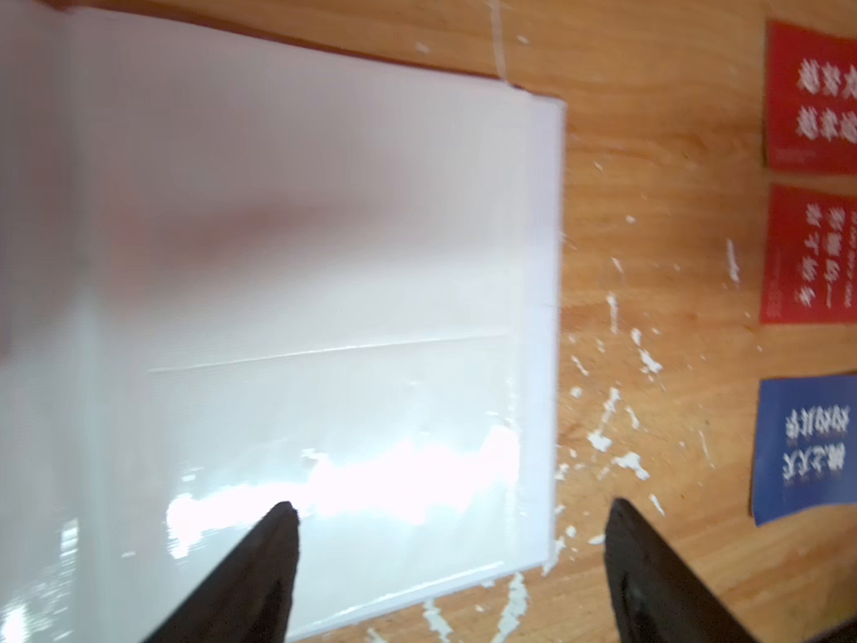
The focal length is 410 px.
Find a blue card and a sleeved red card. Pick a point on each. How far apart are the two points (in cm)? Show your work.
Blue card: at (819, 413), depth ≈ 32.9 cm
Sleeved red card: at (831, 83), depth ≈ 30.5 cm
Difference in the image plane ≈ 23.6 cm
Depth difference = 32.9 - 30.5 = 2.4 cm
Total distance = √(difference in the image plane² + depth difference²) = √(23.6² + 2.4²) = 23.7 cm
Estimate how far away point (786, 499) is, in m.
0.32
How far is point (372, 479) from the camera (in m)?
0.20
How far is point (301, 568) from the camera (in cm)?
18.9
